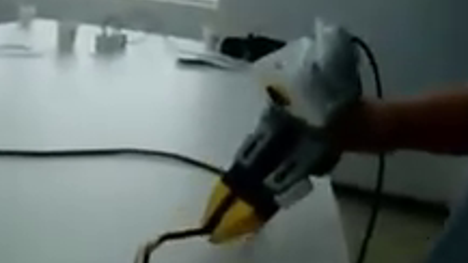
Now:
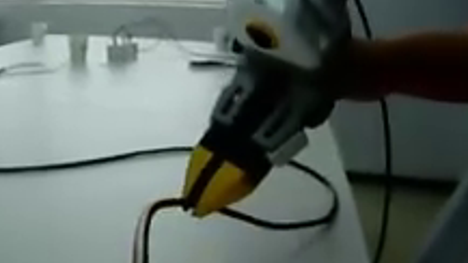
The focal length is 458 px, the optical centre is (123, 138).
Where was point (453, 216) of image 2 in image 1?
[445, 241]
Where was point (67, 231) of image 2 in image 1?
[50, 221]
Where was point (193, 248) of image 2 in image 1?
[177, 249]
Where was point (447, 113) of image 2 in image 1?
hidden
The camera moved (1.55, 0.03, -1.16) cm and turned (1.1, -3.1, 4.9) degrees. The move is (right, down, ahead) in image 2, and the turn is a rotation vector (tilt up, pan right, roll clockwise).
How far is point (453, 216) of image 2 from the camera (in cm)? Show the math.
Match in image 1: (445, 241)
Lens distortion: too large to triangulate
Depth ~ 28.1 cm
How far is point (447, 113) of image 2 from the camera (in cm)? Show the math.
Match in image 1: hidden, so can't triangulate
Depth ~ 208.3 cm
